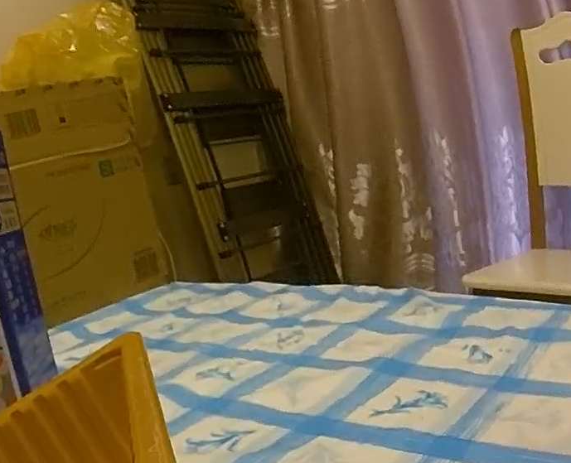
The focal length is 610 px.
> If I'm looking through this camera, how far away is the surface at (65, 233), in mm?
About 935mm.
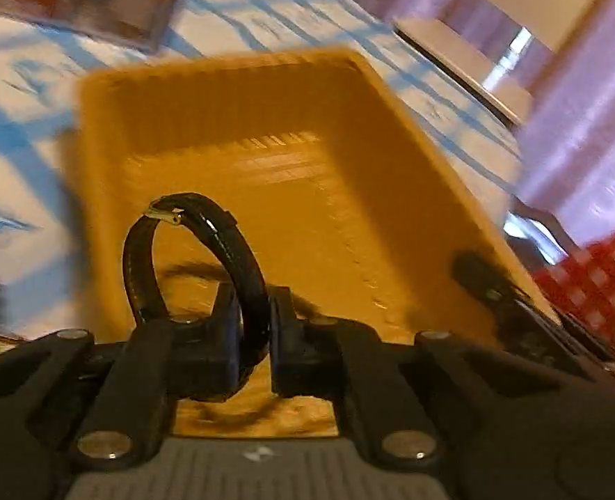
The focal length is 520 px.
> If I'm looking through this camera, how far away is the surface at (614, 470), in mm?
About 54mm.
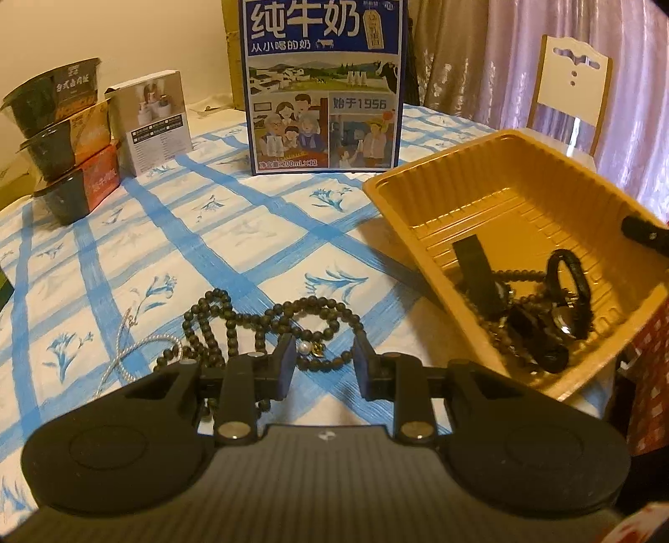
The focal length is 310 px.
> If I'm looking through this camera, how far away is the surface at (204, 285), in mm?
About 263mm.
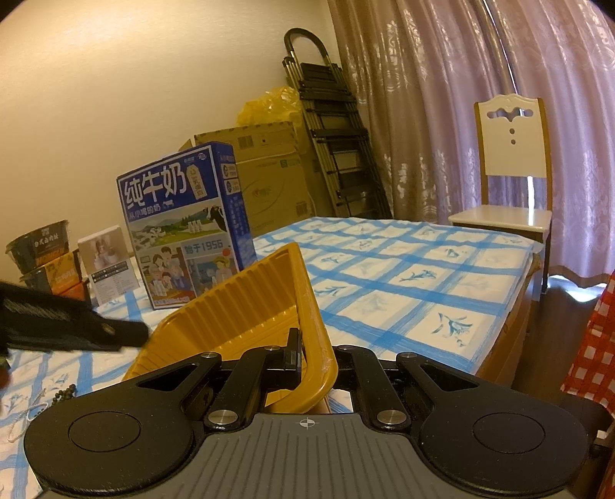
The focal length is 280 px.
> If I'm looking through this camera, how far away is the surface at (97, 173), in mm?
About 987mm.
